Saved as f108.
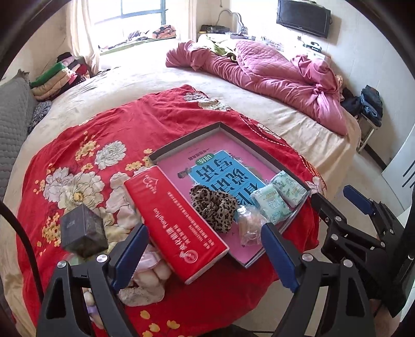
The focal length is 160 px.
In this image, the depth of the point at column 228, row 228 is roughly twenty-six centimetres.
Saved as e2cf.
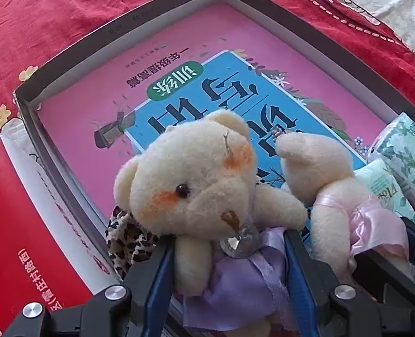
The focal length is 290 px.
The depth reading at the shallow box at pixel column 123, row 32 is twenty-three centimetres.
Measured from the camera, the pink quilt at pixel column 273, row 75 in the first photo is sixty-three centimetres away.
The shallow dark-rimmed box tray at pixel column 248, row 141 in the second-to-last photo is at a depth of thirty-nine centimetres.
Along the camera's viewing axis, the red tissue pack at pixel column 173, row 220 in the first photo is twenty centimetres out.
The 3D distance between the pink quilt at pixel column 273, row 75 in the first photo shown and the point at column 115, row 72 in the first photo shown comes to one hundred thirty-two centimetres.
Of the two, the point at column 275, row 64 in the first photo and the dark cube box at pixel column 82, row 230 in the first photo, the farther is the point at column 275, row 64 in the first photo.
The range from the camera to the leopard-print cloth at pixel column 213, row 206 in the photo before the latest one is twenty-six centimetres.
